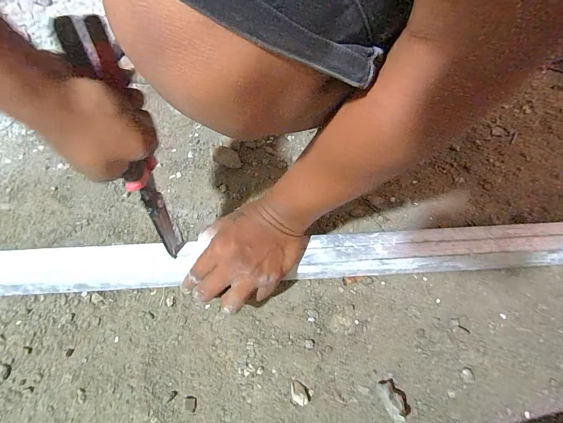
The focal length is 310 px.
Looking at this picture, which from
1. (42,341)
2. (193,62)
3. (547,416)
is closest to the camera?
(193,62)

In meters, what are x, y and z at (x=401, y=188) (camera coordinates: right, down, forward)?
(0.163, -0.031, 0.427)

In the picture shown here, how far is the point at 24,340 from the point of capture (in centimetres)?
32.6

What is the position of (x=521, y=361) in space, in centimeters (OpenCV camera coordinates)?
(23.8, 14.9, 31.2)

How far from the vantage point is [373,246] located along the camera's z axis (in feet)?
1.12

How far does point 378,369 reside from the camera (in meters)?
0.31

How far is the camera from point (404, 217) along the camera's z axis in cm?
40.5

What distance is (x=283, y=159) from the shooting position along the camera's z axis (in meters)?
0.46

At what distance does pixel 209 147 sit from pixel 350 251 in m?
0.27

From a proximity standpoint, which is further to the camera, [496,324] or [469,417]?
[496,324]

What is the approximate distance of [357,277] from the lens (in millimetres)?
359

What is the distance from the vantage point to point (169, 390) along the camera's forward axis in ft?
0.98

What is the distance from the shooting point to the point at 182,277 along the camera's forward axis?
336 mm

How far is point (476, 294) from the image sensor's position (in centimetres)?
35.3

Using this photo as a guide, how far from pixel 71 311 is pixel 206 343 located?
0.16 meters

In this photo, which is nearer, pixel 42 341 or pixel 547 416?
pixel 547 416

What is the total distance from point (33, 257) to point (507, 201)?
57.1 cm

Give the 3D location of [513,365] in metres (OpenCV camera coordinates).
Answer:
(0.228, 0.152, 0.309)

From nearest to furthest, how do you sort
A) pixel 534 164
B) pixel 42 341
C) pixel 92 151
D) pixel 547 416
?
1. pixel 92 151
2. pixel 547 416
3. pixel 42 341
4. pixel 534 164

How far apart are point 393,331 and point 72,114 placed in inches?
13.14

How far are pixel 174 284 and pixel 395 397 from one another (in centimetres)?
24.4

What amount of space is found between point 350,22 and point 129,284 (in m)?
0.32

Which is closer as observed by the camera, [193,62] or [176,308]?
[193,62]
